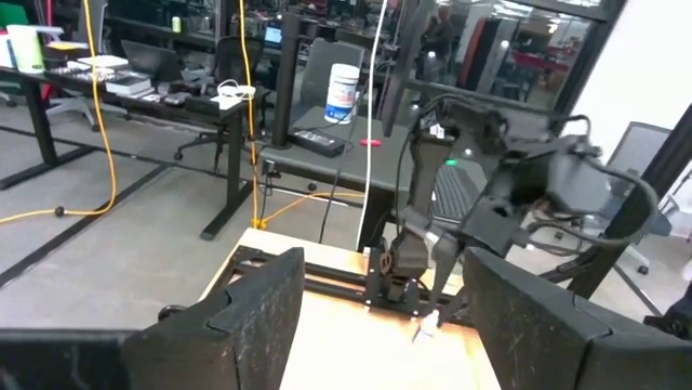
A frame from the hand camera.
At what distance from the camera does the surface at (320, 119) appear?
around 136.7 cm
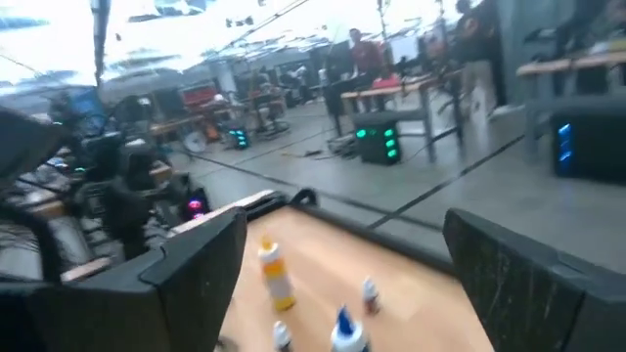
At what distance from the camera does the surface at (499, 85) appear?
around 397.2 cm
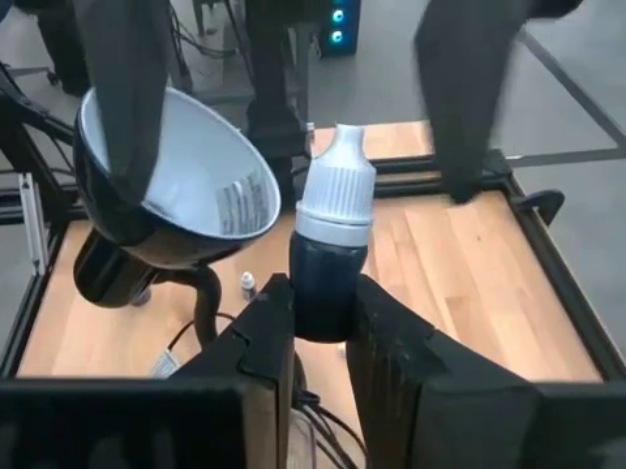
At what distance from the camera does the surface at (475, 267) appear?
around 62.0 cm
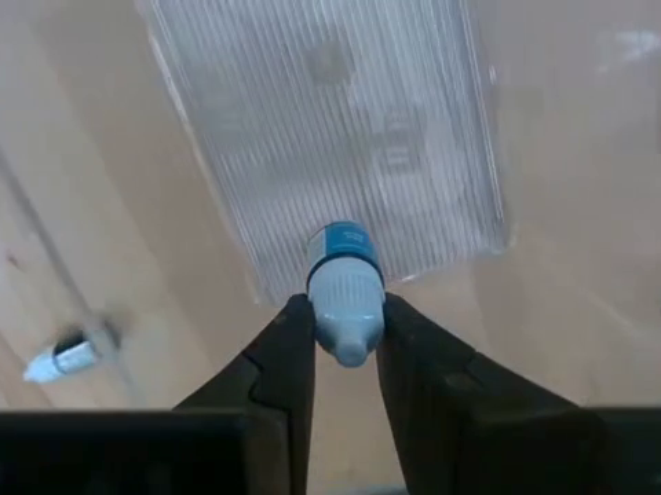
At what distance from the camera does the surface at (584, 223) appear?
around 20.6 cm
